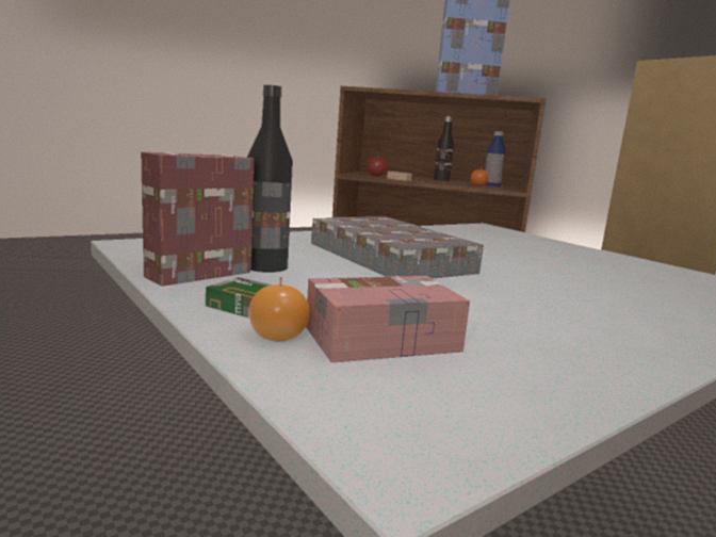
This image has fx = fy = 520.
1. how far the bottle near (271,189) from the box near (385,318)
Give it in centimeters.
It comes to 38.0 centimeters.
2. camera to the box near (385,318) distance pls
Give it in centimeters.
Its depth is about 54.9 centimeters.
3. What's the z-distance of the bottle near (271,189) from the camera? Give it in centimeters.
It's about 83.8 centimeters away.
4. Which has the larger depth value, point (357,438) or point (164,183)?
Point (164,183).
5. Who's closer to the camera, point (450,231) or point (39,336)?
Point (450,231), I think.
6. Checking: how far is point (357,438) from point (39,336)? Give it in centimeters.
Somewhere around 256.5 centimeters.
